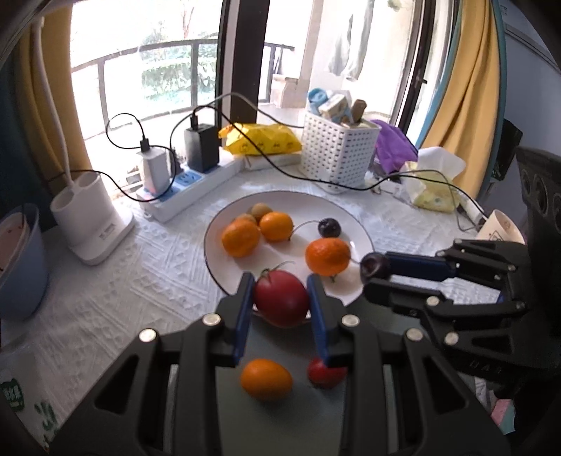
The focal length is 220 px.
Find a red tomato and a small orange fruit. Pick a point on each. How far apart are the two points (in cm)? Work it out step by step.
Red tomato: pixel (280, 303), depth ≈ 10.0 cm
Small orange fruit: pixel (266, 379), depth ≈ 11.7 cm
Difference across the image ≈ 6.5 cm
Depth difference = 11.7 - 10.0 = 1.7 cm
Distance = sqrt(difference across the image^2 + depth difference^2) = sqrt(6.5^2 + 1.7^2) = 6.7 cm
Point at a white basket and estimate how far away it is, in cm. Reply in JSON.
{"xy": [336, 150], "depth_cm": 28.9}
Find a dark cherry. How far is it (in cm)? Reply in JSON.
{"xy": [376, 266], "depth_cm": 13.2}
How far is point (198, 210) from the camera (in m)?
0.28
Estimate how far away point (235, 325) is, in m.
0.08
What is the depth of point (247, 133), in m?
0.33
